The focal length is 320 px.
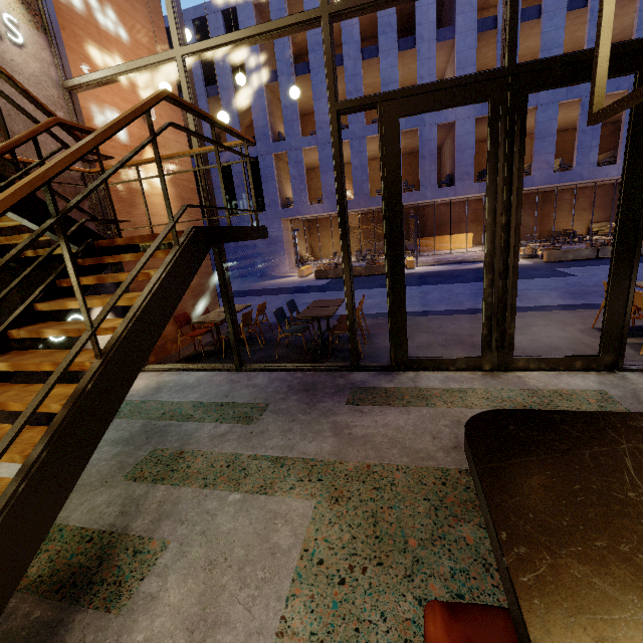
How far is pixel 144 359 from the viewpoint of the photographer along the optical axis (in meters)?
2.37

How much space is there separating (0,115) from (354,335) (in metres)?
4.38

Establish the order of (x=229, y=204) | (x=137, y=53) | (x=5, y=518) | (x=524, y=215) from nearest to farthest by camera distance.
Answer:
(x=5, y=518)
(x=137, y=53)
(x=524, y=215)
(x=229, y=204)

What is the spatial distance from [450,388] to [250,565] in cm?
304

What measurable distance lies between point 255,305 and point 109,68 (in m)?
8.74

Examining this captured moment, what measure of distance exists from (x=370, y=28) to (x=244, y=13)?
8.94m

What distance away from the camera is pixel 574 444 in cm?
128

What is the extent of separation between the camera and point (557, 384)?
3994 millimetres

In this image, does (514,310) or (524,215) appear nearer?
(514,310)

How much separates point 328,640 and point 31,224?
4066 mm

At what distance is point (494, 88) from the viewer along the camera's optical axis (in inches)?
143

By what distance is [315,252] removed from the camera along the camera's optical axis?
28875 millimetres

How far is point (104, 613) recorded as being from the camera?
1988mm

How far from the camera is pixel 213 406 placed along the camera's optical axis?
14.4 feet

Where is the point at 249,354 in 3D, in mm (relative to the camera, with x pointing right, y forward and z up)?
(-1335, 5973, -607)

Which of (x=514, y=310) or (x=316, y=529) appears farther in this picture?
(x=514, y=310)

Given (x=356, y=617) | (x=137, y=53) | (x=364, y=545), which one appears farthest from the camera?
(x=137, y=53)

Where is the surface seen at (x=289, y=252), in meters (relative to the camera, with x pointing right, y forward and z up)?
(-2.28, 23.20, 4.97)

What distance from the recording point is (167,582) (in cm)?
213

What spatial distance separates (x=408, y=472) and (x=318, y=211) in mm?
20048

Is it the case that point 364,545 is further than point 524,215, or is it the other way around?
point 524,215

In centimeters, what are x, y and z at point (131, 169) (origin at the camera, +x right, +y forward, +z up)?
(-351, 593, 281)

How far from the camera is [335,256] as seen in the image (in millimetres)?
24016
